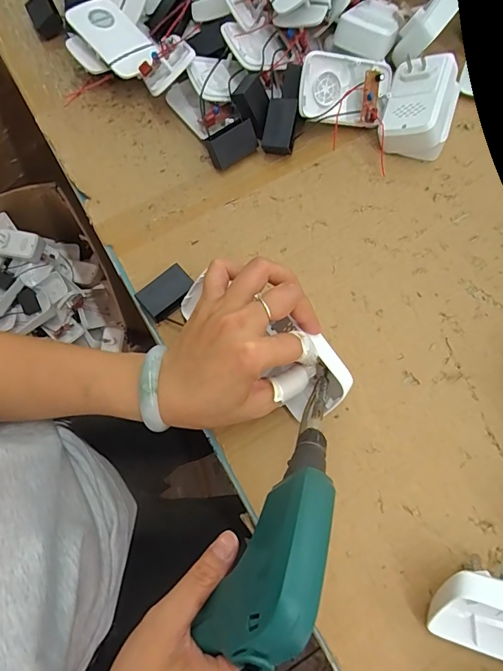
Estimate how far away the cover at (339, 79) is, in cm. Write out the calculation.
Opposite edges: (299, 83), (388, 96)
Real span ≈ 8.9 cm
Span in the image = sqrt((388 - 299)^2 + (96 - 83)^2) = 90 px
Focal length ≈ 420 px
Depth = focal length * real span / span in the image = 420 * 8.9 / 90 = 41.5 cm
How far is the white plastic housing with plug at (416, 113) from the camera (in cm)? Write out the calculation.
Opposite edges: (435, 54), (407, 157)
Real span ≈ 10.7 cm
Span in the image = sqrt((435 - 407)^2 + (157 - 54)^2) = 107 px
Depth = focal length * real span / span in the image = 420 * 10.7 / 107 = 42.0 cm
